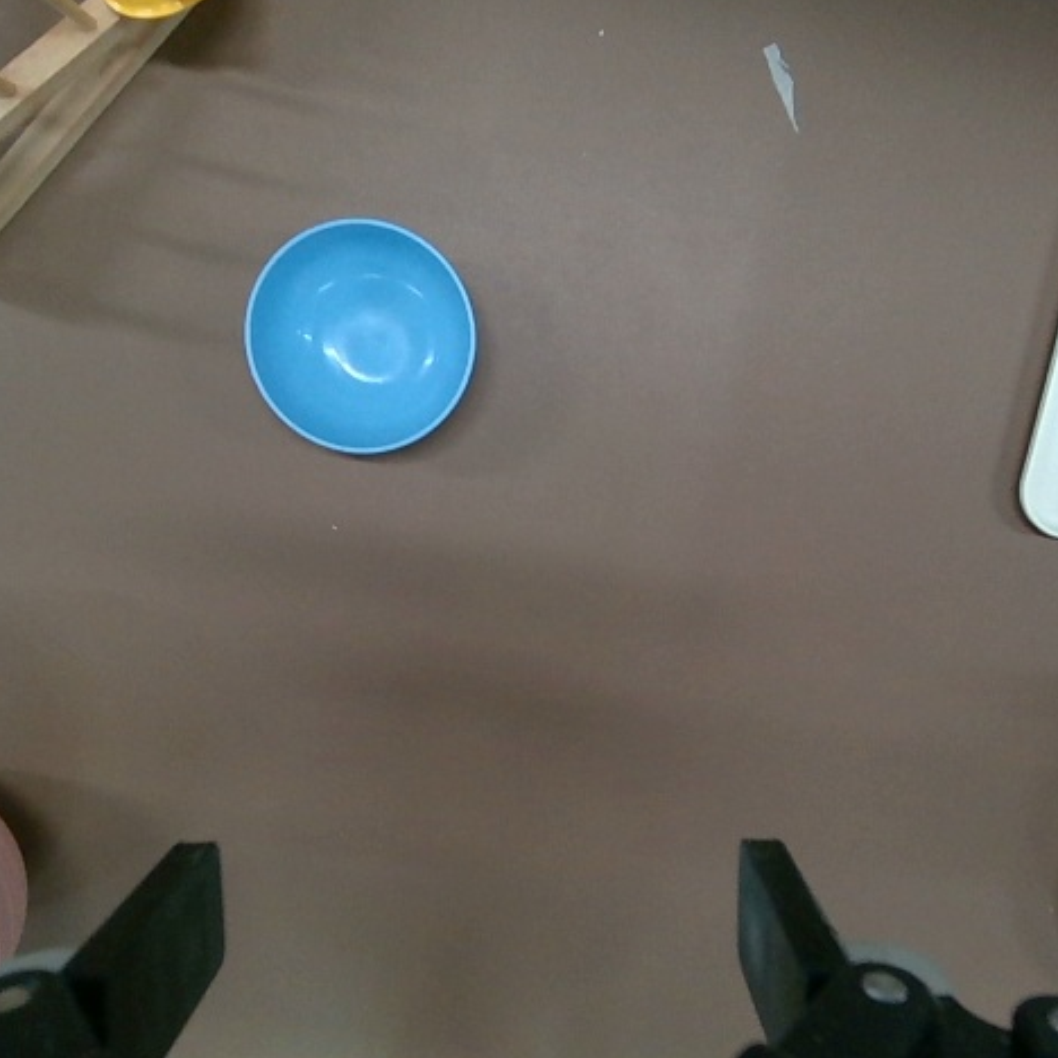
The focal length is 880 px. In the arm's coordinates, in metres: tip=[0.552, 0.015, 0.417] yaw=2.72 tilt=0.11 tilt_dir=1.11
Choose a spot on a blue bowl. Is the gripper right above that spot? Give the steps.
Blue bowl: pixel (358, 319)
Where the gripper would land: (526, 497)
Error right in the image ≈ -0.103 m
Error up in the image ≈ 0.116 m
Image right, in the arm's axes = (cos(yaw), sin(yaw)) = (cos(2.72), sin(2.72)) = (-0.912, 0.409)
Image up, in the arm's axes = (-sin(yaw), cos(yaw)) = (-0.409, -0.912)
Move = error right * image right + error up * image up = -0.103 * (-0.912, 0.409) + 0.116 * (-0.409, -0.912) = (0.046, -0.148) m
Target = tip + move = (0.552, 0.015) + (0.046, -0.148) = (0.598, -0.133) m
Length of the move = sqrt(0.046^2 + (-0.148)^2) = 0.155 m
Lined up (within 0.02 m)? 0.155 >= 0.02, so no
